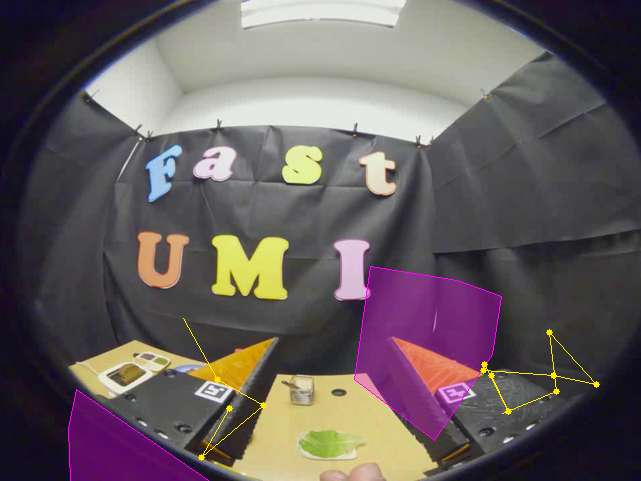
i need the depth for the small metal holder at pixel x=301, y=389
0.561 m
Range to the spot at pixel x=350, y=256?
0.951 m
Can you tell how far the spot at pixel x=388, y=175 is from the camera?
1.026 m
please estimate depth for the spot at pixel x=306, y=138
1.032 m
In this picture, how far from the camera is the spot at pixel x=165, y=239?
0.882 m
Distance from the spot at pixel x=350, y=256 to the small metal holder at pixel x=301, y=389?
0.667 m
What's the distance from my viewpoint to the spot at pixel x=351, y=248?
0.957 m
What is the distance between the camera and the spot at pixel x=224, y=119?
1.029 m
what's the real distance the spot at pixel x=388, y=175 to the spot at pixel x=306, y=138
0.492 m
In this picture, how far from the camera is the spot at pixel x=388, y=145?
1.047 m
